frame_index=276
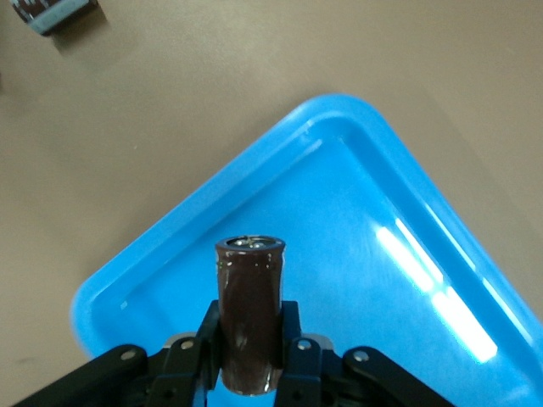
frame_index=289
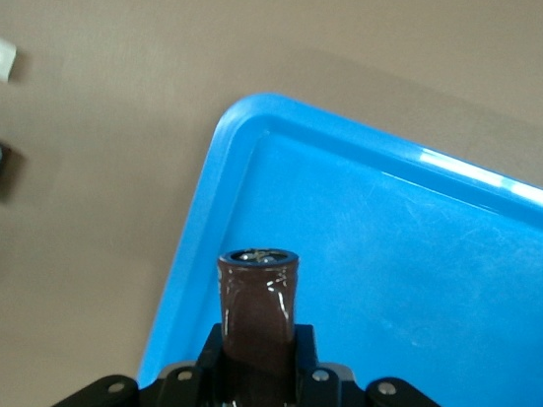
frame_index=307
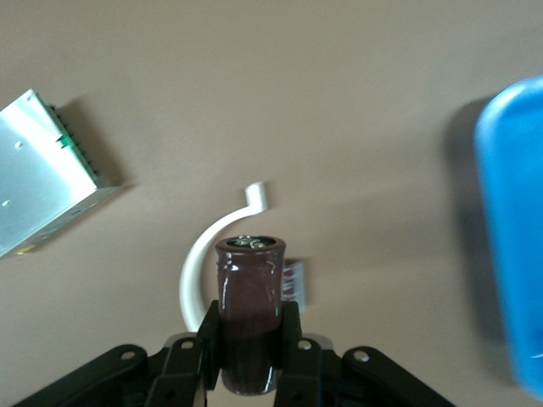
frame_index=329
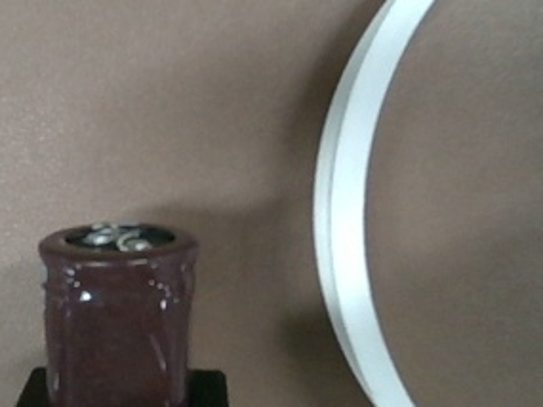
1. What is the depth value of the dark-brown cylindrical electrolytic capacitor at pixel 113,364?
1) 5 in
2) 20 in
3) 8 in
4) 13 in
1
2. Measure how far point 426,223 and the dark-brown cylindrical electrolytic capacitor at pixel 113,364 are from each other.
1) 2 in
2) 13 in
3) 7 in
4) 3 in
4
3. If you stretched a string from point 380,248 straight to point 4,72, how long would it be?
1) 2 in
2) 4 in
2
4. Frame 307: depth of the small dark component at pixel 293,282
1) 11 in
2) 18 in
1
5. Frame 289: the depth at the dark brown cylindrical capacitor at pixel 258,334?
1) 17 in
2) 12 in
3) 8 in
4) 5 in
4
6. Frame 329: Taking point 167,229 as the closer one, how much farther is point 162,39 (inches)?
1 in
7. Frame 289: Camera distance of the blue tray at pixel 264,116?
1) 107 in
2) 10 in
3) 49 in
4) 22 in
2
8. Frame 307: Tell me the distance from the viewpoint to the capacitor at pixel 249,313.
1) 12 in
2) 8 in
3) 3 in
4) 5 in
4
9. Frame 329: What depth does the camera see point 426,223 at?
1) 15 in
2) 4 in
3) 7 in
3
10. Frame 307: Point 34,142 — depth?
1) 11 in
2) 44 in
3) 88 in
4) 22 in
1
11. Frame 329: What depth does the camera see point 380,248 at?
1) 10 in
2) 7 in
2
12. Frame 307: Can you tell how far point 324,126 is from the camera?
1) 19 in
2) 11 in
2
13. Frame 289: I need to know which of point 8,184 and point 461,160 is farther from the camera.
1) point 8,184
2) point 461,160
1
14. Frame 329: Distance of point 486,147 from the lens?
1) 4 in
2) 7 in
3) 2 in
2
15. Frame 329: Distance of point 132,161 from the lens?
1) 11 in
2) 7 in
2
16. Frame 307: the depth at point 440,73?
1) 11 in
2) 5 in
1
